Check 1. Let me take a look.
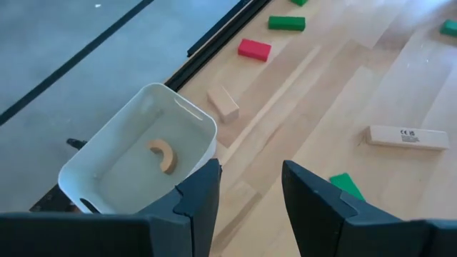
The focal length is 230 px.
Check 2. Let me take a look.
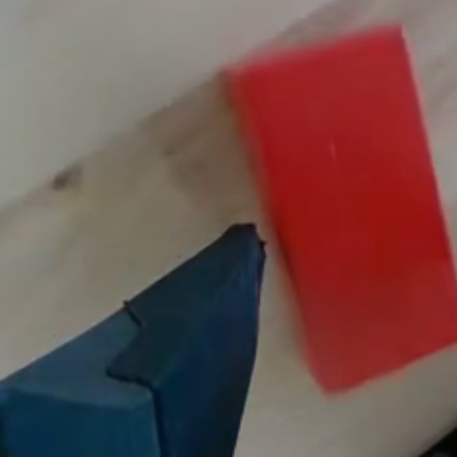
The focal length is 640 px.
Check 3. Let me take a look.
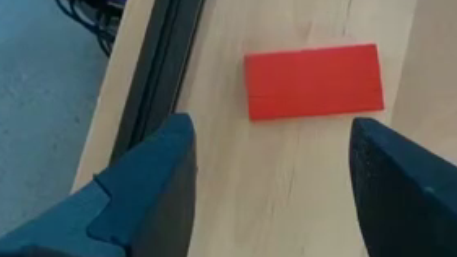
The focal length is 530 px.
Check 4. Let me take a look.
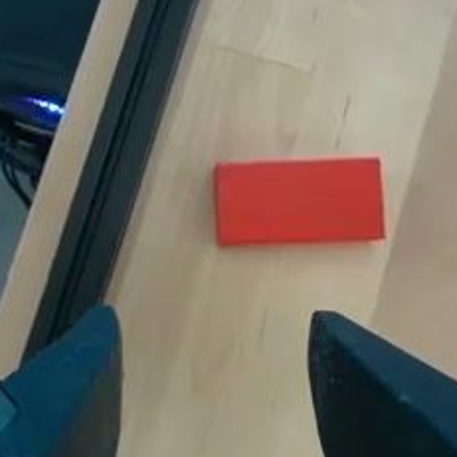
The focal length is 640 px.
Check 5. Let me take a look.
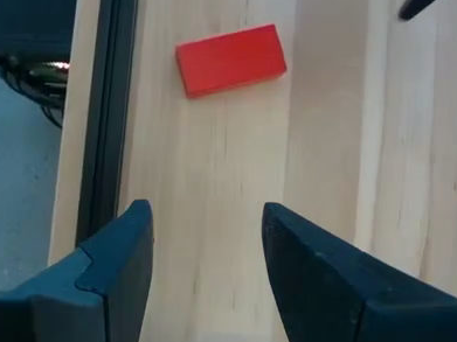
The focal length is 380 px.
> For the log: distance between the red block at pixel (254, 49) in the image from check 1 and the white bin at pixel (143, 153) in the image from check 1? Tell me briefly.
Roughly 28.9 cm in a straight line.
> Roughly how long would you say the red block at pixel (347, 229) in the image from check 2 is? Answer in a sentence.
I'd put the red block at pixel (347, 229) in the image from check 2 at 6.1 cm.
